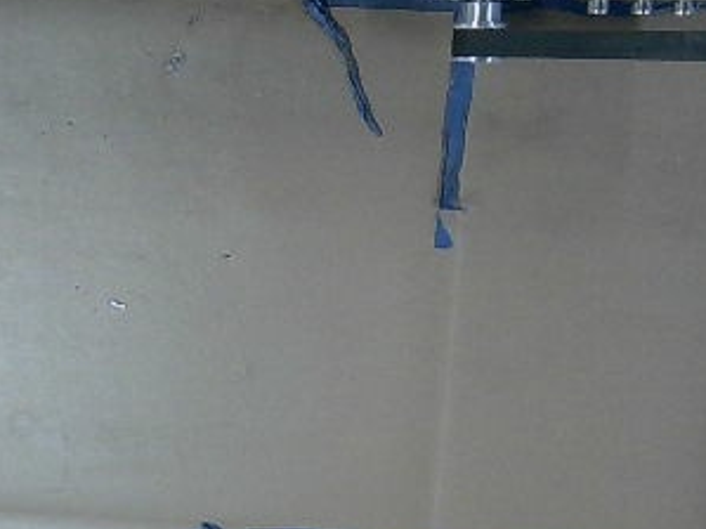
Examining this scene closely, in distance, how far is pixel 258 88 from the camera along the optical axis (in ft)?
1.508

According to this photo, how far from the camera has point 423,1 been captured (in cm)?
45.1

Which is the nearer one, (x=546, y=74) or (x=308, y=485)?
(x=546, y=74)

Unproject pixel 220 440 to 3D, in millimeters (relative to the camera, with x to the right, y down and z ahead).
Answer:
(-59, 79, 489)

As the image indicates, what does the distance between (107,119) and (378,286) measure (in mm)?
136

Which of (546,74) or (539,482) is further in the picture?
(539,482)

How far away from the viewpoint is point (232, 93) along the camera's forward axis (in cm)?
46.0

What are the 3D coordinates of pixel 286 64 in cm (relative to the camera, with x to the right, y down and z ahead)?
(-2.7, -8.2, 45.8)

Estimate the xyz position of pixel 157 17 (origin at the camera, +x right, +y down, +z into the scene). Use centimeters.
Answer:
(-8.1, -10.2, 45.5)

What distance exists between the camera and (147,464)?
491 millimetres

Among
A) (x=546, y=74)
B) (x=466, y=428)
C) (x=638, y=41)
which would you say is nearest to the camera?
(x=638, y=41)

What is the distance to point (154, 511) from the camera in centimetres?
49.6

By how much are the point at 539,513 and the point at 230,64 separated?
9.40 inches

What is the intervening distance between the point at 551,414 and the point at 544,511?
0.046m

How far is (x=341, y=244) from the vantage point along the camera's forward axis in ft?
1.546

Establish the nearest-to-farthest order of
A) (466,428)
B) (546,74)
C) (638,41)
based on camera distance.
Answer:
(638,41) → (546,74) → (466,428)

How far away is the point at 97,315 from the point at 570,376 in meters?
0.208

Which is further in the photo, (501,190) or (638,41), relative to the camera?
(501,190)

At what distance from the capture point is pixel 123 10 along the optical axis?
0.454 m

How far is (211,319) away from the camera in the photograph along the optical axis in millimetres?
478

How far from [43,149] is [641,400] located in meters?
0.279

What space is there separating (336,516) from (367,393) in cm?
6.0

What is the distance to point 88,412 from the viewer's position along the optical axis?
48.7 cm
